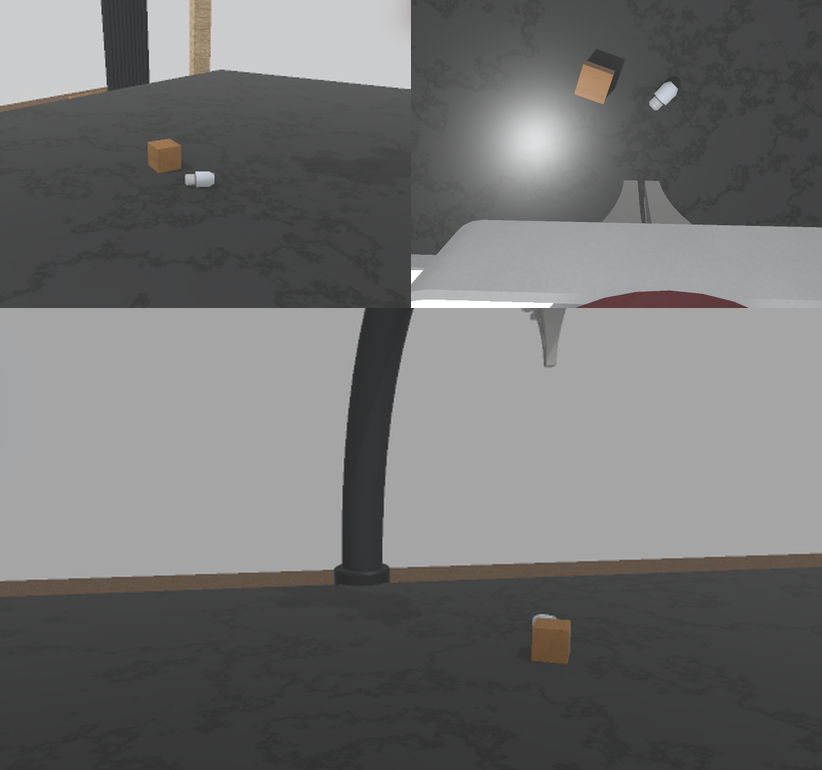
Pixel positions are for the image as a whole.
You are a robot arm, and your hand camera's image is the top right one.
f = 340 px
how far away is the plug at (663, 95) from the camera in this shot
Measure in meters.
approx. 0.411 m
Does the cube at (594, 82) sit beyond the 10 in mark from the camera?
yes
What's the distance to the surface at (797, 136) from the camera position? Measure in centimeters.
approx. 44.4 cm
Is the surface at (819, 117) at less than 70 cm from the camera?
yes
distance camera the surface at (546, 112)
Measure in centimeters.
approx. 44.5 cm
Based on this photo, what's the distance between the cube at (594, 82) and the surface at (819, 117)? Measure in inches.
approx. 11.4 in
